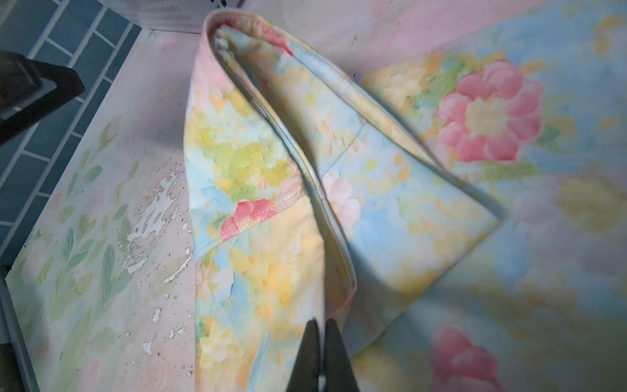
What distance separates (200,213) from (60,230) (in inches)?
14.28

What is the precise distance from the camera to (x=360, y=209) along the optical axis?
0.13 m

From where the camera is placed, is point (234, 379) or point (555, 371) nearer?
point (555, 371)

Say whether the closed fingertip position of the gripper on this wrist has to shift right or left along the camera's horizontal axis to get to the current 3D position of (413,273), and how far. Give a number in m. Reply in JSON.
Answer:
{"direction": "right", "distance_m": 0.048}

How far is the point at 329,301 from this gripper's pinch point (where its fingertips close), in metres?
0.02

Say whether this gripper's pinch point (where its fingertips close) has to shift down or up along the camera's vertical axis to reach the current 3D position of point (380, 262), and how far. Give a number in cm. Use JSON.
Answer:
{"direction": "up", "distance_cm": 2.2}

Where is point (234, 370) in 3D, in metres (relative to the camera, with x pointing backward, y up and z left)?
(-0.129, -0.091, 0.049)

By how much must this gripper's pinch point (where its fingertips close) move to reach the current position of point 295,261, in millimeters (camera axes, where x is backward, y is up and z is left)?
(-34, 19, 12)

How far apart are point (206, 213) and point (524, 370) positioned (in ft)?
0.61

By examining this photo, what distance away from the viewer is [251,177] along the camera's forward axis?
14.5 centimetres

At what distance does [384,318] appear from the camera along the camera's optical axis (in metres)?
0.12

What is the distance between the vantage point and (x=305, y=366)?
0.07m

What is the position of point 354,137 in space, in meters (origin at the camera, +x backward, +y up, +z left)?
(-0.135, 0.038, -0.022)

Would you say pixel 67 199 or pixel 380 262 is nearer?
pixel 380 262

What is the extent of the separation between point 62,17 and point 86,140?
211 millimetres

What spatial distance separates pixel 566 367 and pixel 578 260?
40 mm

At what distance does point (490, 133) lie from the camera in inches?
4.37

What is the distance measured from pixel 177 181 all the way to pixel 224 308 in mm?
170

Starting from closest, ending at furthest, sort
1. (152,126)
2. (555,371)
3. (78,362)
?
1. (555,371)
2. (78,362)
3. (152,126)

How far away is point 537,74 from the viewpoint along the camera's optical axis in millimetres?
108

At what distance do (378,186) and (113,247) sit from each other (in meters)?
0.32

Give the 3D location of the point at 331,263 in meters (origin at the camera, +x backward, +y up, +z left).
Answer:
(-0.122, -0.031, -0.007)

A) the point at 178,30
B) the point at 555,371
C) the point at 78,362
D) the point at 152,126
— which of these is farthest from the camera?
the point at 178,30

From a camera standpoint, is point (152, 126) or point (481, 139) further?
point (152, 126)

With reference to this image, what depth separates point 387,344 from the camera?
0.11 m

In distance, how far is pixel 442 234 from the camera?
0.10 meters

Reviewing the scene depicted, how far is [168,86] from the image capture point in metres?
0.33
